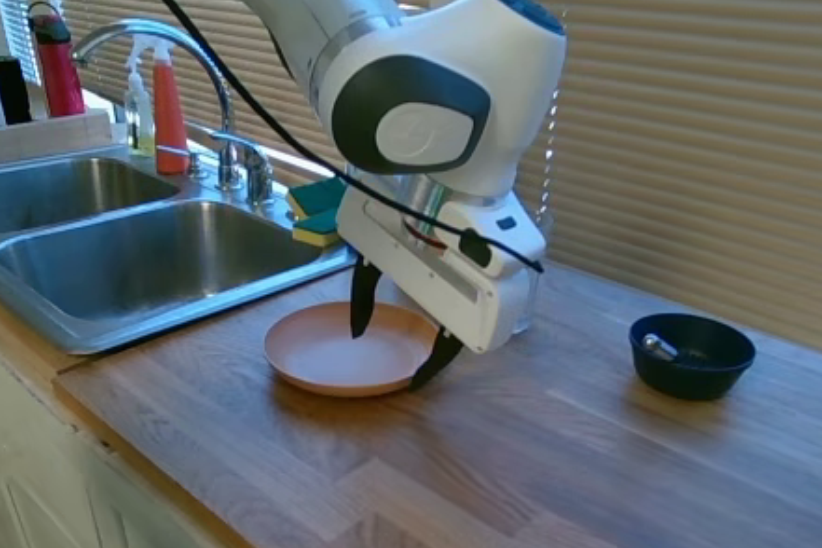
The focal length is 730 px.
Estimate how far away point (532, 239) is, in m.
0.577
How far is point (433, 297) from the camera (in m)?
0.629
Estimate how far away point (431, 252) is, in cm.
61.7
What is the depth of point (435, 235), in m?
0.577
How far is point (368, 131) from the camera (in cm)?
47.1
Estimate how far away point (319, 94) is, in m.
0.489
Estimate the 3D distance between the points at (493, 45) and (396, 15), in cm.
6.7
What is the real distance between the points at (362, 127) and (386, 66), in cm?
3.9
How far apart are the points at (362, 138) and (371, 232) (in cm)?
18.2
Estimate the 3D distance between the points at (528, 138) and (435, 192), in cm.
7.8
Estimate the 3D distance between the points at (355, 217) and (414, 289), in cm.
9.0
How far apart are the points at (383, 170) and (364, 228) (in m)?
0.163
